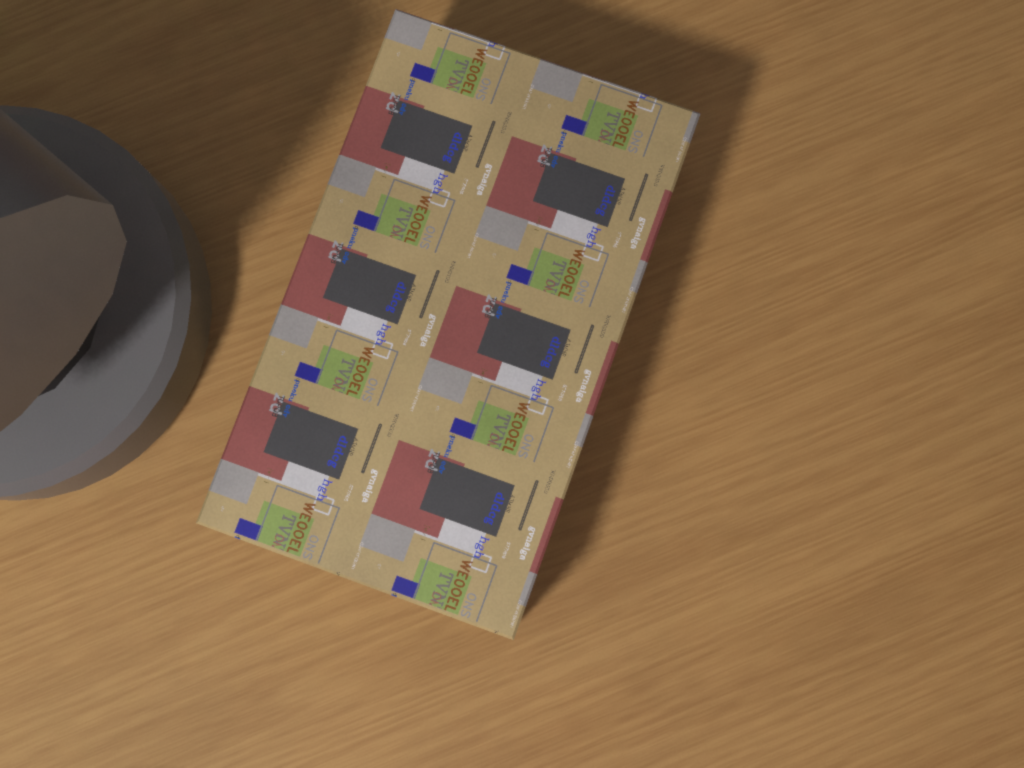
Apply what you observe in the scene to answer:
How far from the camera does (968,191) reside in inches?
17.29

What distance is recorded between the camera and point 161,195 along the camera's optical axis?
0.41m

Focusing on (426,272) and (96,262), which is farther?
(426,272)

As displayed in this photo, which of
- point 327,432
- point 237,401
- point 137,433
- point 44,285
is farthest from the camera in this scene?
point 237,401

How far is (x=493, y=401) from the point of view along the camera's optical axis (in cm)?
37.5

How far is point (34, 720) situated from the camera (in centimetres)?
42.0

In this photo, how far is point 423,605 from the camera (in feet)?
1.21

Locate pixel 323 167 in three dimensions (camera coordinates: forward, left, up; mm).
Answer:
(443, 68, 78)

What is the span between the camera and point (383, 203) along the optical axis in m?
0.38

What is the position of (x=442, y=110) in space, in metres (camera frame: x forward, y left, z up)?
(0.386, 0.022, 0.085)

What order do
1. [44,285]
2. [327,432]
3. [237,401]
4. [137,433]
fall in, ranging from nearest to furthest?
[44,285] < [327,432] < [137,433] < [237,401]

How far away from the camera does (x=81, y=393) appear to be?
1.307 feet

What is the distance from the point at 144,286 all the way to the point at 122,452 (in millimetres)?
55

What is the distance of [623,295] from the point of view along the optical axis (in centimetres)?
37.8

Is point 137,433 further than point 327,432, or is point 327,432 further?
point 137,433

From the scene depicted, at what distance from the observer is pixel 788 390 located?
1.415 feet

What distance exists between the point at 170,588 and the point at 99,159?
14.7 centimetres

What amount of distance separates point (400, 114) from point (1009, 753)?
29.2 cm

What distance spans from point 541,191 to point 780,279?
10.4 centimetres

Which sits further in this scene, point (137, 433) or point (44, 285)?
point (137, 433)

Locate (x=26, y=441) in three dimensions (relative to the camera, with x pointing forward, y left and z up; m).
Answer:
(0.397, 0.156, -0.018)

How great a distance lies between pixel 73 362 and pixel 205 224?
74 mm

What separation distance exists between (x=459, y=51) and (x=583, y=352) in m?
0.10
